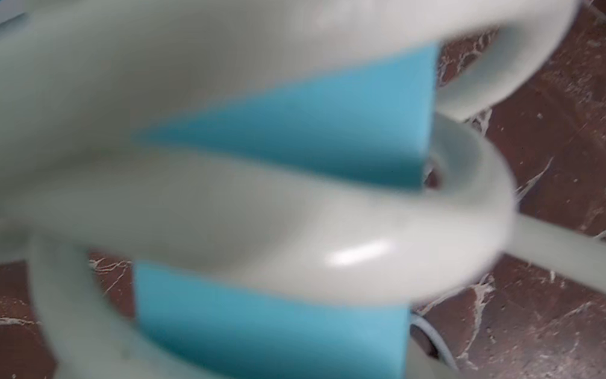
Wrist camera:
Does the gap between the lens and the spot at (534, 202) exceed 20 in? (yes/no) no
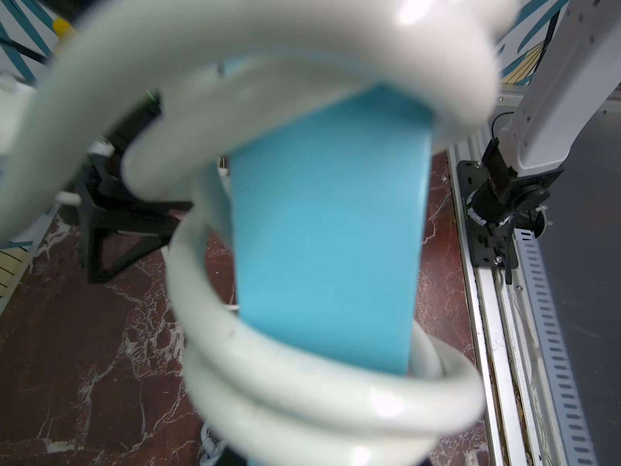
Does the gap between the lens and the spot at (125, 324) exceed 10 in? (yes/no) yes
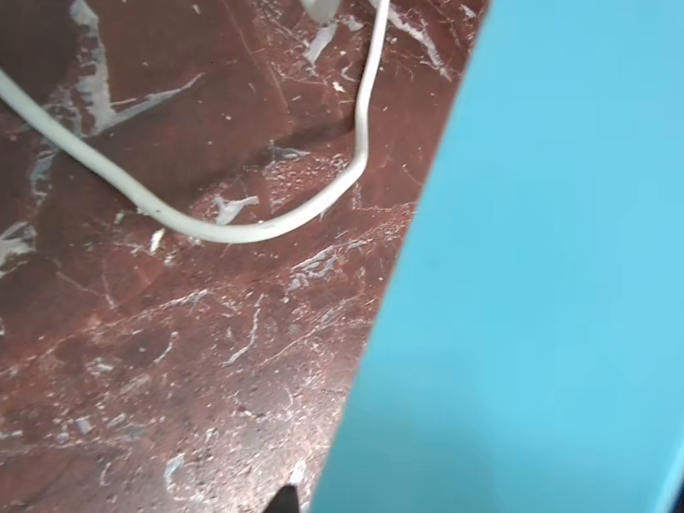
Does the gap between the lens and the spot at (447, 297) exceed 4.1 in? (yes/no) no
